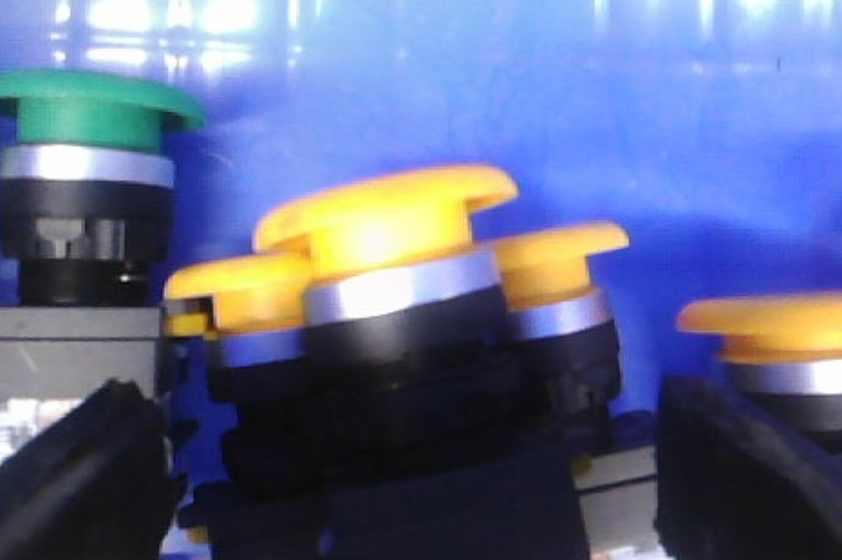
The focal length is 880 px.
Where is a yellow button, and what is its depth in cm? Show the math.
Location: (405, 217)
Edges: (254, 248), (515, 195)
Size in pixels = sqrt((515 - 254)^2 + (248 - 195)^2) = 266 px
Physical size: about 3.8 cm
Depth = focal length * physical size / size in pixels = 880 * 3.8 / 266 = 12.6 cm
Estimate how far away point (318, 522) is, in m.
0.140
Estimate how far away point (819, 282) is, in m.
0.178
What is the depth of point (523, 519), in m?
0.115
